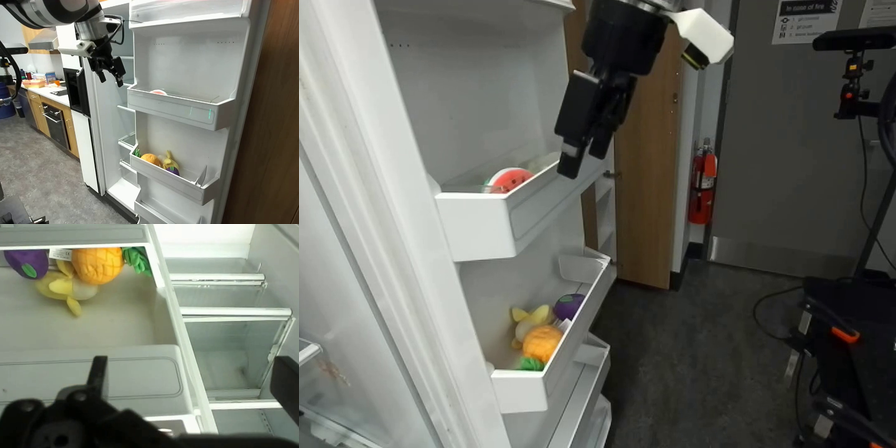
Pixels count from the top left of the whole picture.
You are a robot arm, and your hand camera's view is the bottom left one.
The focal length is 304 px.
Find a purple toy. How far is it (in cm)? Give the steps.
Position in the image: (29, 263)
Endpoints: (9, 265), (49, 264)
Size in pixels = sqrt((49 - 9)^2 + (265 - 264)^2) = 40 px
Real size ≈ 7.1 cm
Depth = focal length * real size / size in pixels = 304 * 7.1 / 40 = 54.0 cm
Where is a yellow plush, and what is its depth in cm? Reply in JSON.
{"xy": [66, 285], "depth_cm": 58.7}
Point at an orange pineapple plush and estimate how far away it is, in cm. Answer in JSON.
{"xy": [97, 265], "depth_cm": 52.8}
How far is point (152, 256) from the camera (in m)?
0.513
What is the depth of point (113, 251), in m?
0.525
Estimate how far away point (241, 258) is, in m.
1.402
